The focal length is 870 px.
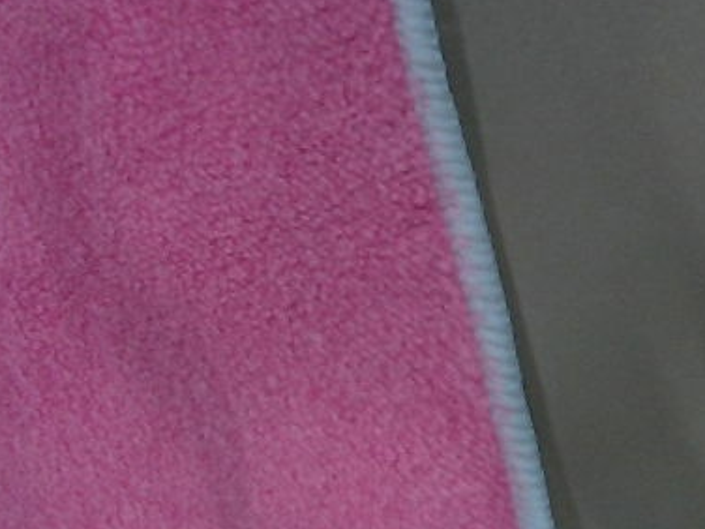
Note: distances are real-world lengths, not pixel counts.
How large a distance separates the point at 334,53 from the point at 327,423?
0.226 ft

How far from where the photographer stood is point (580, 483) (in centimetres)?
14.8

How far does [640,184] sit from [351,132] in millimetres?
49

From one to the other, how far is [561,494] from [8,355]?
0.13 m

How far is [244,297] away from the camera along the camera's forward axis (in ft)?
0.55

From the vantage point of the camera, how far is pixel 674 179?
0.13m

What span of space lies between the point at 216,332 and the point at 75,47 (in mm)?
63

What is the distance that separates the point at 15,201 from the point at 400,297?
92mm

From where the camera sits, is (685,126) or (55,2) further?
(55,2)

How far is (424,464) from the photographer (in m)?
0.16

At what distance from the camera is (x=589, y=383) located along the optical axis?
14.3cm

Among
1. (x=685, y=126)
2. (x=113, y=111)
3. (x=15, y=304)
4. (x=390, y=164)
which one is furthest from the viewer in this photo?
(x=15, y=304)

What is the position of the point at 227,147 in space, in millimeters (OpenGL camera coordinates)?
(-23, 22, -163)

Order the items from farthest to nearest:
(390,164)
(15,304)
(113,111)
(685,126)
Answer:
(15,304) > (113,111) > (390,164) > (685,126)

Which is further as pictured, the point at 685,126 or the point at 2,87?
the point at 2,87

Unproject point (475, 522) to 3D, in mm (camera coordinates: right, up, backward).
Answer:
(22, -47, -156)

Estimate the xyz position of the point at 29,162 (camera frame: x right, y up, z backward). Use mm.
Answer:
(-69, 22, -187)

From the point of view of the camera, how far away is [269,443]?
0.17m

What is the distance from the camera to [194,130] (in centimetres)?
16.5

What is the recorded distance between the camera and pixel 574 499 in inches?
5.85

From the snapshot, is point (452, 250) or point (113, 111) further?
point (113, 111)

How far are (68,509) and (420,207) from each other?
119mm

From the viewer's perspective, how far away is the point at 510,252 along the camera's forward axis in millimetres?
144
